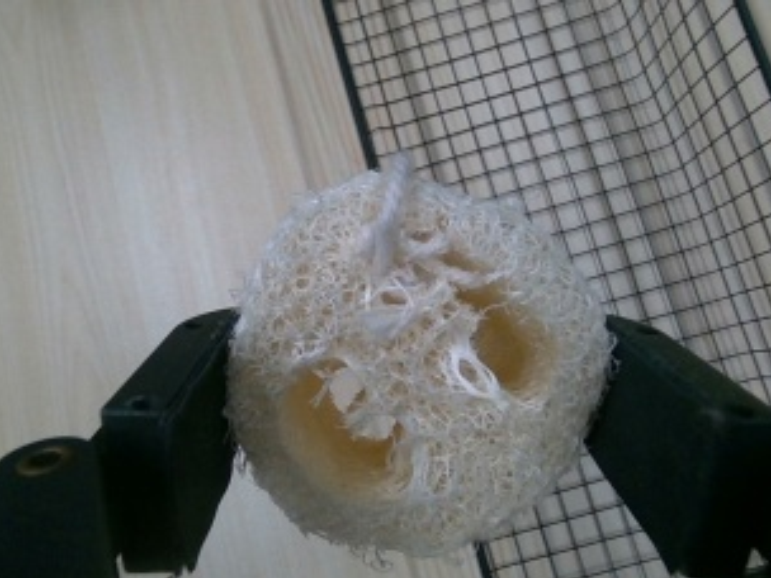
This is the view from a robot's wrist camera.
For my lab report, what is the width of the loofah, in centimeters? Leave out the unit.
5.8
